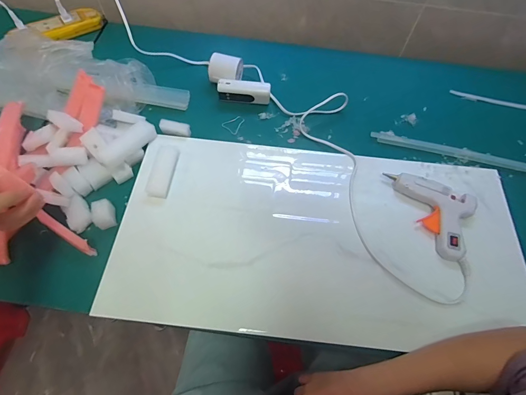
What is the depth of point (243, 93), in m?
0.553
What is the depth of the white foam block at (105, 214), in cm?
44.7
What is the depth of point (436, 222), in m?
0.453
